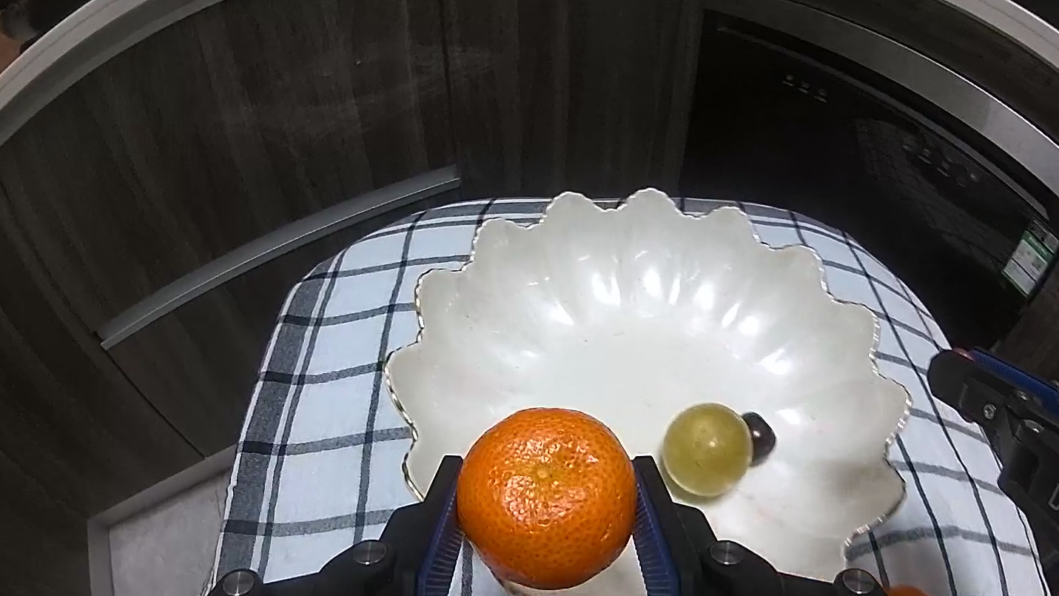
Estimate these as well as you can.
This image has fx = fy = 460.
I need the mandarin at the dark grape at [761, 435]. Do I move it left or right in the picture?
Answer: Right.
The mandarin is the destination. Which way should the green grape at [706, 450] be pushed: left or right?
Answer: Left.
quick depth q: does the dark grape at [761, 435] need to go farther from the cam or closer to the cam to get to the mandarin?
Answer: Closer.
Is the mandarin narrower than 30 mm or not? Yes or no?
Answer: No.
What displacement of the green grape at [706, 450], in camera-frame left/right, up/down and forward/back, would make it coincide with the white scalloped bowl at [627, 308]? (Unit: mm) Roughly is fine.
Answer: Left by 19 mm, up by 78 mm, forward by 112 mm.
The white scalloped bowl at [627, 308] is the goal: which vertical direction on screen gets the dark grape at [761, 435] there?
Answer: Up.
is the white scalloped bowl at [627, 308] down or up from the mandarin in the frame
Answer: Up.
